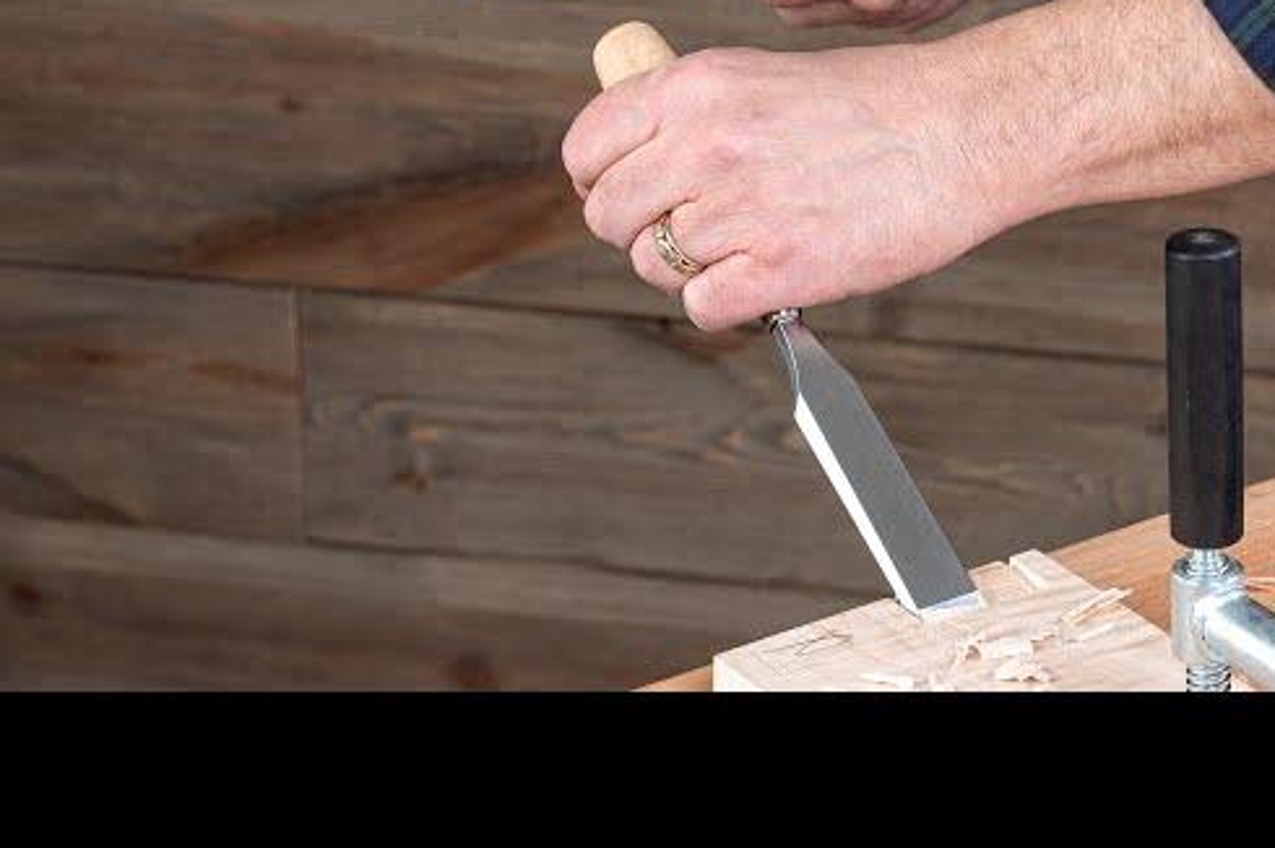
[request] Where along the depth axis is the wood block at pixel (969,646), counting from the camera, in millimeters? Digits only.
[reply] 1436
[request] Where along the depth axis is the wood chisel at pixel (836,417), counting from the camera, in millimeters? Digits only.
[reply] 1554
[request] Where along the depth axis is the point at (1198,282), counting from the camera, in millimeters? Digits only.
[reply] 1304
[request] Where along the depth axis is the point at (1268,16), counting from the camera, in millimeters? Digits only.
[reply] 1547
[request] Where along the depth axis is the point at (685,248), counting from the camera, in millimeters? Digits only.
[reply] 1608
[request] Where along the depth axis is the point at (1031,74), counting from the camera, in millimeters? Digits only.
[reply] 1577
